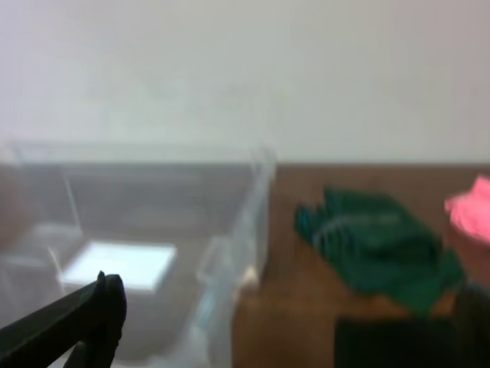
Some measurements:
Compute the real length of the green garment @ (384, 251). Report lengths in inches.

7.1 in.

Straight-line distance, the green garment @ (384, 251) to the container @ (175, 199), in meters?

0.261 m.

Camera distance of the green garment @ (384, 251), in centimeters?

36.4 cm.

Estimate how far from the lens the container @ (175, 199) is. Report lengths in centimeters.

42.0 cm.

